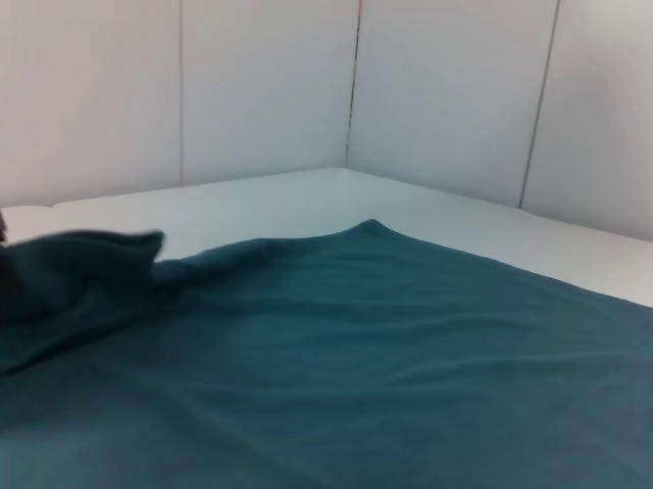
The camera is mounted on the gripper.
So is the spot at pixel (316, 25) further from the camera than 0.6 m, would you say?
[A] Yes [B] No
A

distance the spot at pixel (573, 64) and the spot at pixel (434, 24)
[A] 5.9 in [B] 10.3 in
B

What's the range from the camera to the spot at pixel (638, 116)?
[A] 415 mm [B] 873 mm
B

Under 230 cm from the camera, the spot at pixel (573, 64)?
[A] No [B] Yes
B

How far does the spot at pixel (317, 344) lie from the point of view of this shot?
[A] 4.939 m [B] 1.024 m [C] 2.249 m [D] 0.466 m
D

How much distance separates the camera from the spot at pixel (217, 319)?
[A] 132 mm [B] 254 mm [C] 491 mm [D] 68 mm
C

